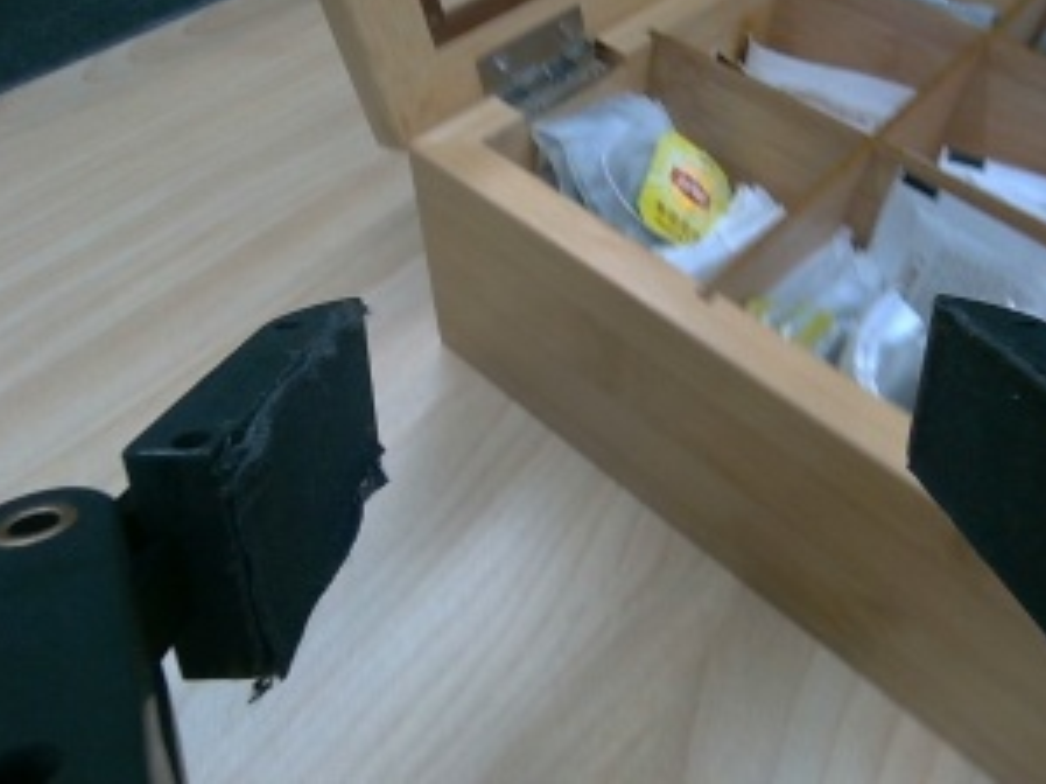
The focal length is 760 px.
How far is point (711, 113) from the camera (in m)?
0.210
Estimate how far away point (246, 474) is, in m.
0.071
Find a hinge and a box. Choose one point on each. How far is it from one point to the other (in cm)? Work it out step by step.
Hinge: at (540, 68), depth: about 19.9 cm
Box: at (722, 421), depth: about 15.8 cm
Offset across the image: about 9.8 cm
Depth offset = 19.9 - 15.8 = 4.1 cm
Distance = sqrt(offset across the image^2 + depth offset^2) = sqrt(9.8^2 + 4.1^2) = 10.6 cm
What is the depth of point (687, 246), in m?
0.199
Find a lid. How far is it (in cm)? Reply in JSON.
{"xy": [418, 33], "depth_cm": 17.2}
